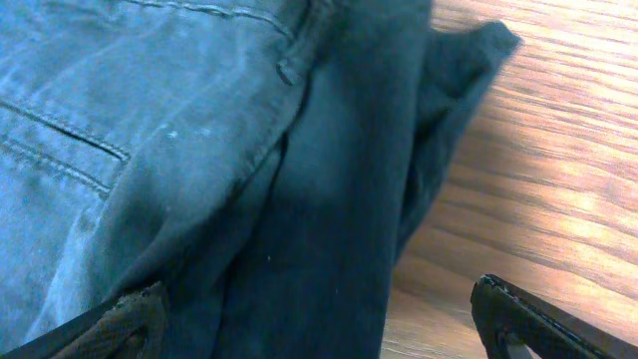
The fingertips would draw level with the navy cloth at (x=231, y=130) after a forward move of 7 centimeters.
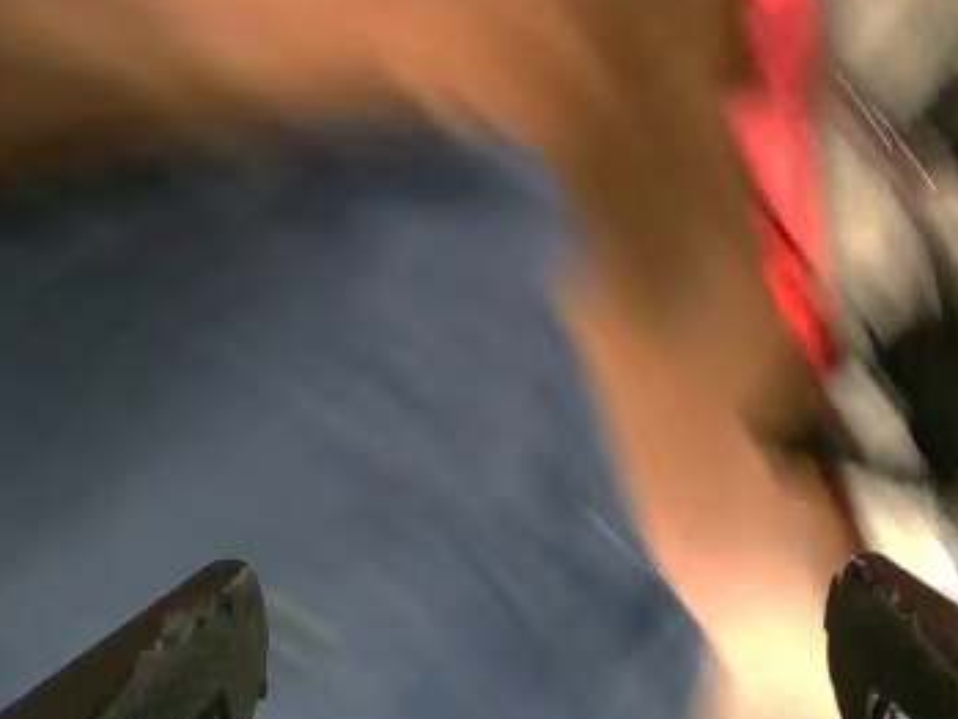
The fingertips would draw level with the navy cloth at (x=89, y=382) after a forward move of 12 centimeters.
